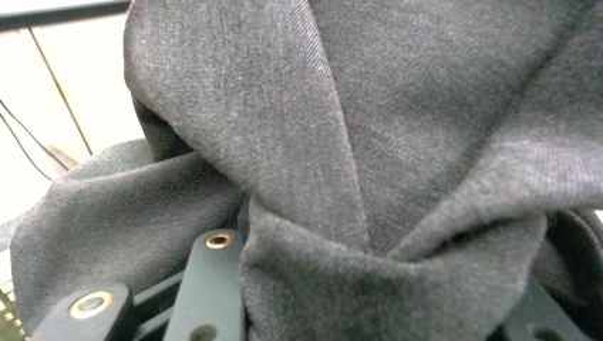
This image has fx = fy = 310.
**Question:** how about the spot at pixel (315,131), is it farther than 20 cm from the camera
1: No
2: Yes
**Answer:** 1

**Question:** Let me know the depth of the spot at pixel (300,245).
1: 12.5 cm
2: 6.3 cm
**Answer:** 2

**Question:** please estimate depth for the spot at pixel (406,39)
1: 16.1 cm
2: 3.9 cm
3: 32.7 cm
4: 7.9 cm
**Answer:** 4

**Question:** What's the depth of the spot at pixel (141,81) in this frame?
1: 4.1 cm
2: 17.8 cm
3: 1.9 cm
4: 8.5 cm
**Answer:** 4

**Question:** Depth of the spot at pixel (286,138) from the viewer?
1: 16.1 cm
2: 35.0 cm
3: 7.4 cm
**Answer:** 3

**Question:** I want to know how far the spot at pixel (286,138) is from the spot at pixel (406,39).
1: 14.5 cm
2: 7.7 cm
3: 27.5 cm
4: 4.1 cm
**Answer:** 4

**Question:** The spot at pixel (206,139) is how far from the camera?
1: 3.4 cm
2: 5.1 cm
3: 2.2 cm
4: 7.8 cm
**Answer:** 4

